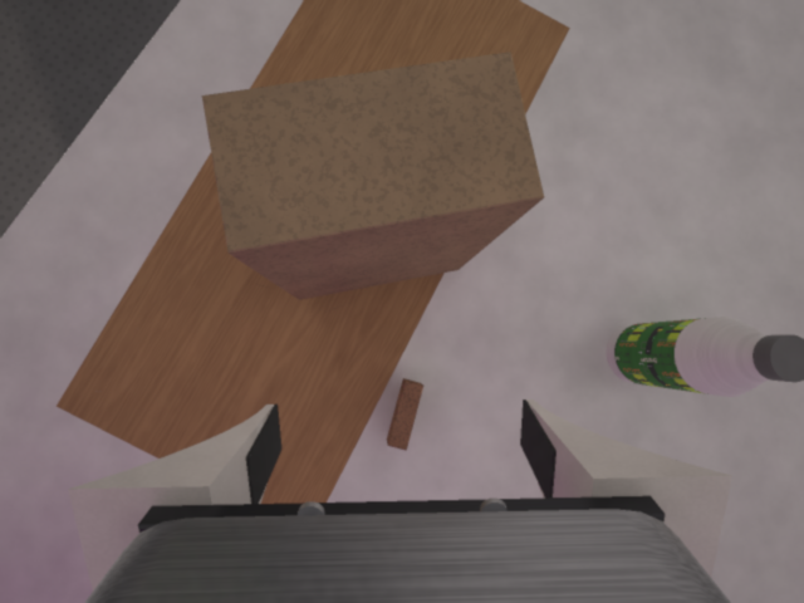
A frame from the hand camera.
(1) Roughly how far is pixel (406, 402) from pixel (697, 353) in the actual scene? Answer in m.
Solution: 0.230 metres
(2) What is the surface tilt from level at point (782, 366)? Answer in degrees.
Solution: 1°
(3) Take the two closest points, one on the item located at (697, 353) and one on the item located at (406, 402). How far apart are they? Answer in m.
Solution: 0.189 metres
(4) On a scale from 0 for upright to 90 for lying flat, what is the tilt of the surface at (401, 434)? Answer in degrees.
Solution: 90°
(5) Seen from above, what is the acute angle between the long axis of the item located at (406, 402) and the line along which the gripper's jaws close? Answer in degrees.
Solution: 74°
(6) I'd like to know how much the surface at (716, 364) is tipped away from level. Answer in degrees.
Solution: 63°
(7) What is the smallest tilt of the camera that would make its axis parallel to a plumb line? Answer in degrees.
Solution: 7°
